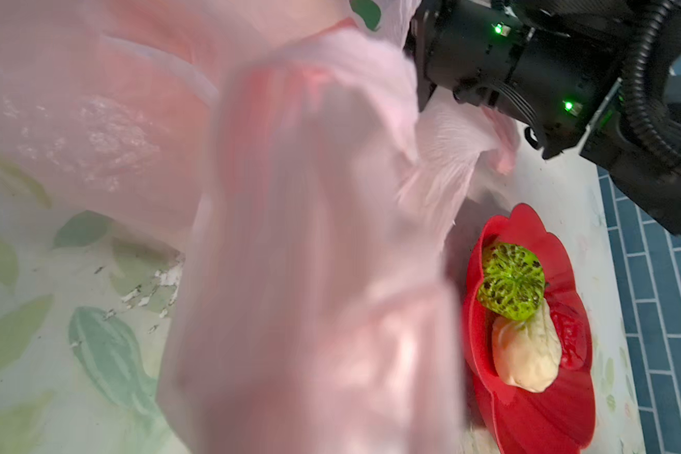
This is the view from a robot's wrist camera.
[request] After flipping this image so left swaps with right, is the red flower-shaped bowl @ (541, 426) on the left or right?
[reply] left
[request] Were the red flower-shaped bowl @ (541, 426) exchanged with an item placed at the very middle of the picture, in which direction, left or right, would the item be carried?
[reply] right
